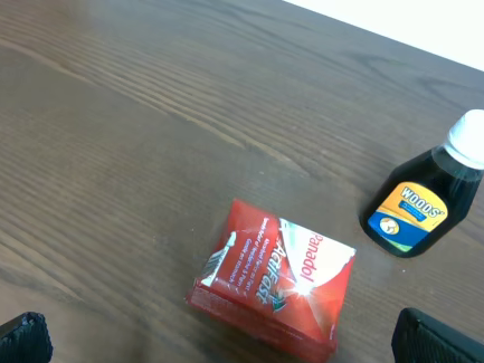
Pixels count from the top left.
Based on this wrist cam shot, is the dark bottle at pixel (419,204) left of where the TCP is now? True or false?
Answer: false
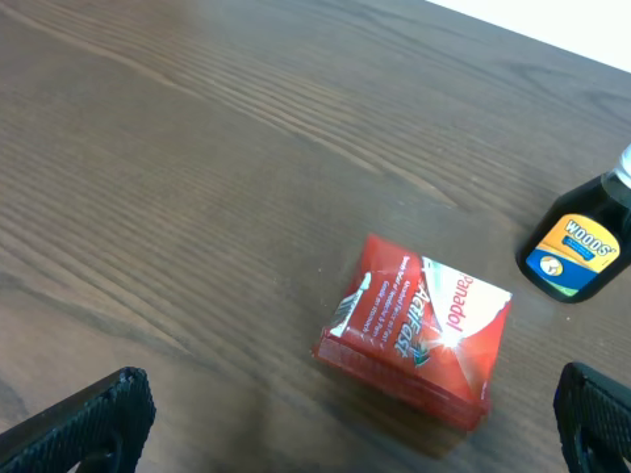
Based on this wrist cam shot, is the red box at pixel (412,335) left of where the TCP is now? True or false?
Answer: false
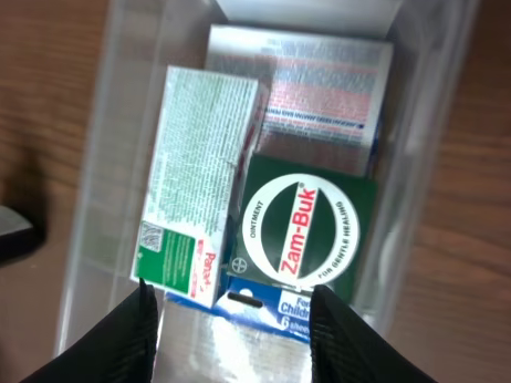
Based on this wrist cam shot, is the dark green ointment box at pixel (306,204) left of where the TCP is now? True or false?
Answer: false
